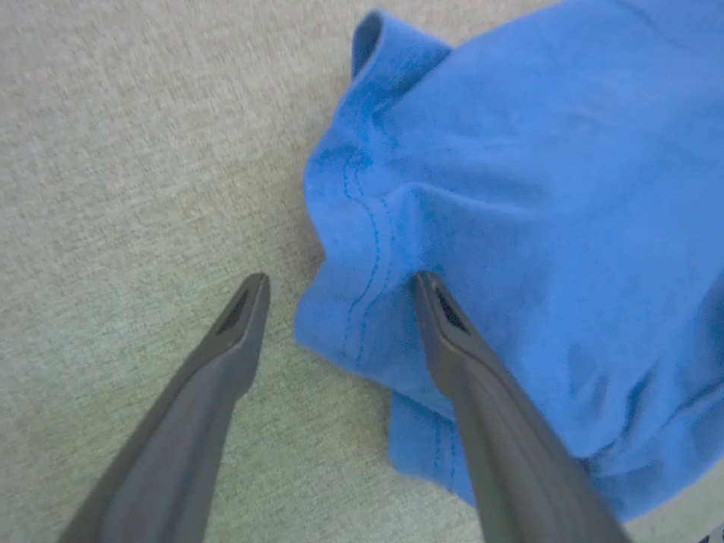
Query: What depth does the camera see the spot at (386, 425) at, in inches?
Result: 5.1 in.
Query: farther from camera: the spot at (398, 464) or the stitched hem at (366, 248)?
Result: The spot at (398, 464).
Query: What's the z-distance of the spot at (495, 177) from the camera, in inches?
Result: 4.4 in.
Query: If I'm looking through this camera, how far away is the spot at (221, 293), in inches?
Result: 4.5 in.
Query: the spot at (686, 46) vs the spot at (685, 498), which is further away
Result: The spot at (685, 498).
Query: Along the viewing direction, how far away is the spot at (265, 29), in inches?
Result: 4.7 in.
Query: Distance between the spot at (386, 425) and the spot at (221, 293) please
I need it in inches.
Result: 2.8 in.
